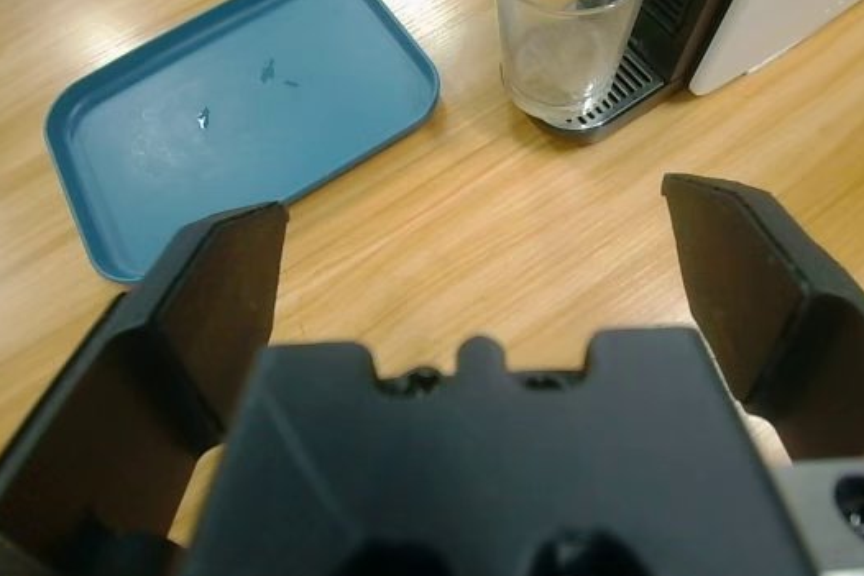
* **the blue tray camera depth:** 331 mm.
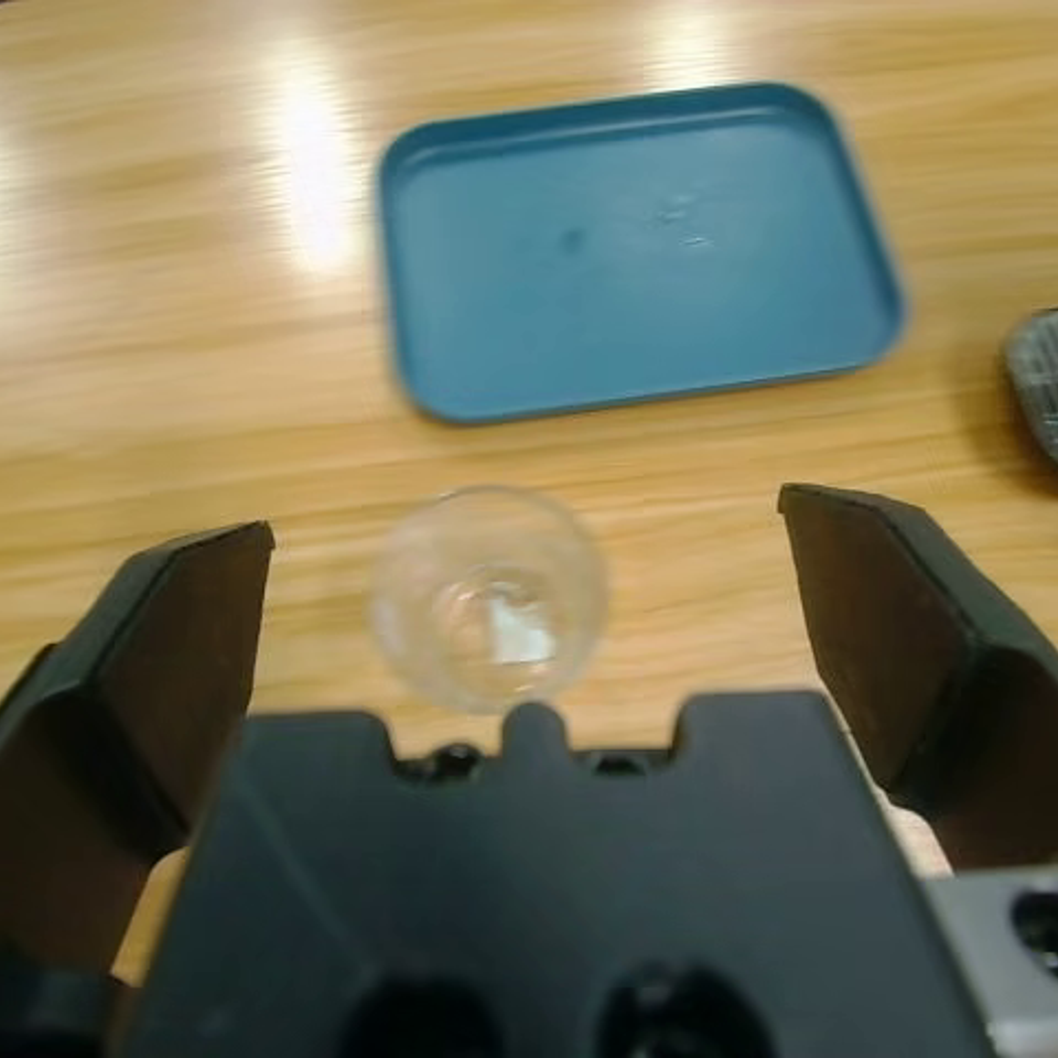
* **the blue tray camera depth:** 322 mm.
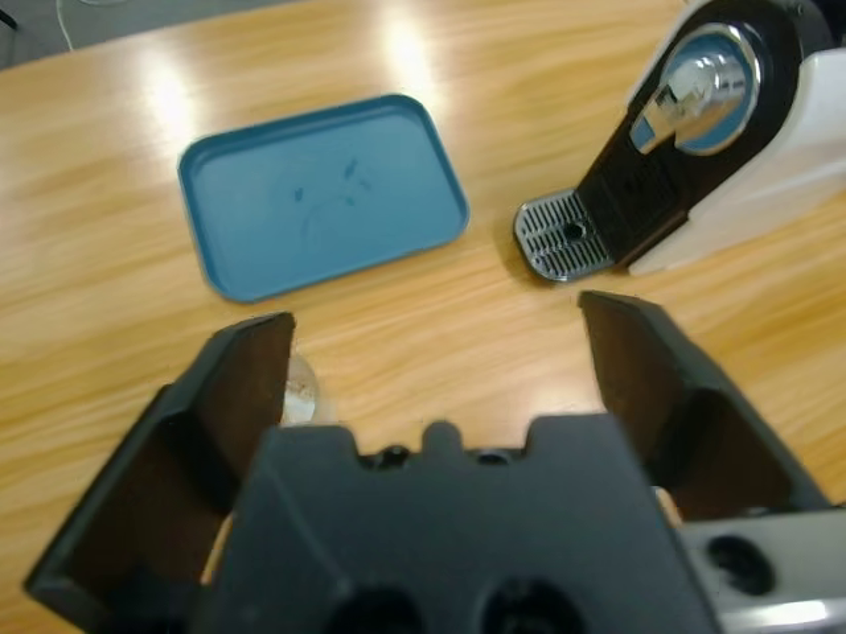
* **the tray camera depth:** 363 mm.
